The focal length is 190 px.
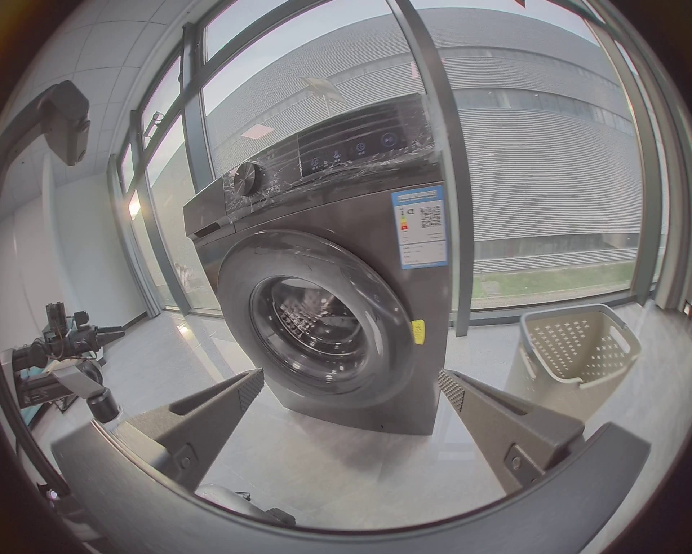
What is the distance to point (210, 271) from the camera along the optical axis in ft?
1.43

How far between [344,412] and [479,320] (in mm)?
811

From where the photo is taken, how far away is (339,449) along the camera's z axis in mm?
493

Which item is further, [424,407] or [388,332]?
[424,407]

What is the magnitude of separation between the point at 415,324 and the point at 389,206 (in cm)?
19.6

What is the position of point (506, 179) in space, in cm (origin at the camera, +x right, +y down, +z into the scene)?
(67.0, -40.9, 57.8)

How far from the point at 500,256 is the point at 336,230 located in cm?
88.1

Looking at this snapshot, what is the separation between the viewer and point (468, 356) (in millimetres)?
717

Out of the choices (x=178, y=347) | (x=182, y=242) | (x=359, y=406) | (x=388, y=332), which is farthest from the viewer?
(x=182, y=242)

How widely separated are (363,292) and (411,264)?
9.4cm

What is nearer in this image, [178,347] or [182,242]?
[178,347]

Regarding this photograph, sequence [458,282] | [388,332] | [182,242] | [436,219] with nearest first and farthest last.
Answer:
1. [436,219]
2. [388,332]
3. [458,282]
4. [182,242]

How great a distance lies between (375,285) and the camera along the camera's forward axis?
29.9 cm

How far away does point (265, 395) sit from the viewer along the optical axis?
2.507 feet

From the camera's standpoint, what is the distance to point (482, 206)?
0.67m

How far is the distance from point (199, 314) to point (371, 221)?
251.9cm

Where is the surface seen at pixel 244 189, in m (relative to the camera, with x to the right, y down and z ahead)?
(-0.175, -0.151, 0.282)

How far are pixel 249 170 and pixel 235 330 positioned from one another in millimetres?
398

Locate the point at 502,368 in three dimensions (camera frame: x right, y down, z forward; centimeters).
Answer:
(65.3, 38.4, 59.0)

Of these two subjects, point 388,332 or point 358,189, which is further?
point 388,332

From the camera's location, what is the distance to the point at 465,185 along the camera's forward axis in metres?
0.59

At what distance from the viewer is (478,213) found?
68.4 centimetres

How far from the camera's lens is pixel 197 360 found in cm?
108.7
